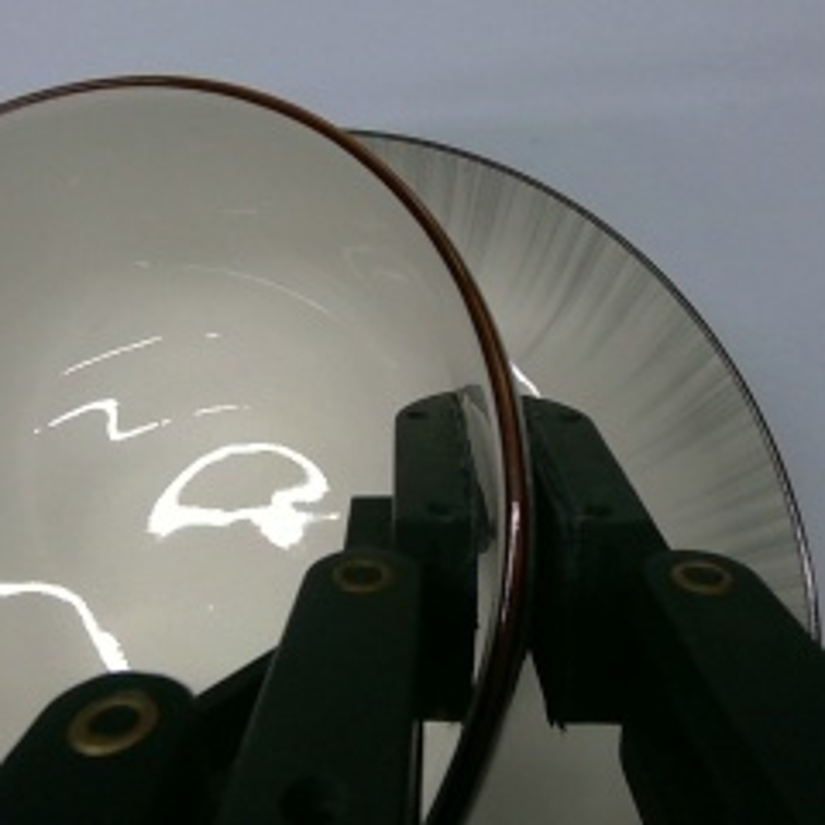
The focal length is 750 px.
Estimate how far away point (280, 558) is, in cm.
12.2
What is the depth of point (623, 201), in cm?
16.6
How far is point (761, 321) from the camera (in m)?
0.153
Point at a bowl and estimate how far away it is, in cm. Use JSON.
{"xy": [87, 448], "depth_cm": 12.1}
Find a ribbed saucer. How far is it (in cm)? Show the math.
Pixel: (658, 362)
Opposite edges: (398, 134), (809, 555)
Span in the image = √((809 - 398)² + (555 - 134)²) = 588 px
Physical span ≈ 10.2 cm
Depth = focal length · physical span / span in the image = 750 · 10.2 / 588 = 13.0 cm
